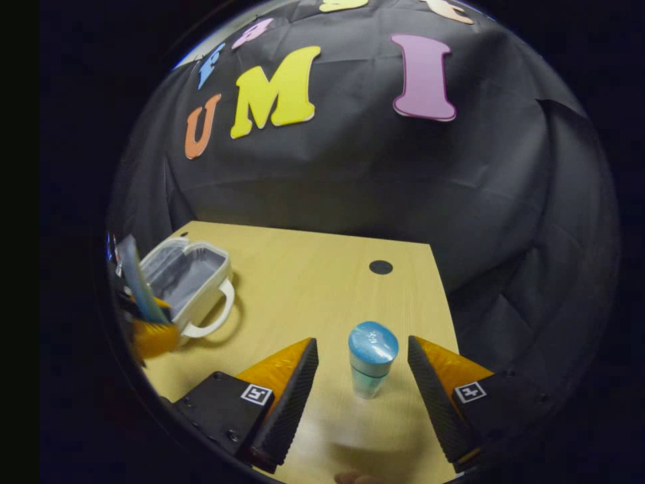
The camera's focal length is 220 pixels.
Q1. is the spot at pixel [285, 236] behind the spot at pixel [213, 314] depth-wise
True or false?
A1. true

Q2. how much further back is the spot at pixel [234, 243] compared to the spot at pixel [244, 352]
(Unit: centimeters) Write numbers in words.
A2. thirty-seven centimetres

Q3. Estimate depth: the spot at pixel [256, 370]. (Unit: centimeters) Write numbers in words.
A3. nine centimetres

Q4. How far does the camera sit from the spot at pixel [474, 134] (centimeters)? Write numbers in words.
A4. forty-three centimetres

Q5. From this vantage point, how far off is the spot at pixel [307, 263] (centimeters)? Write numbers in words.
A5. fifty-four centimetres

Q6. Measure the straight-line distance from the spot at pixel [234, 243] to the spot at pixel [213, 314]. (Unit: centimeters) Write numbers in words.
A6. thirty-four centimetres

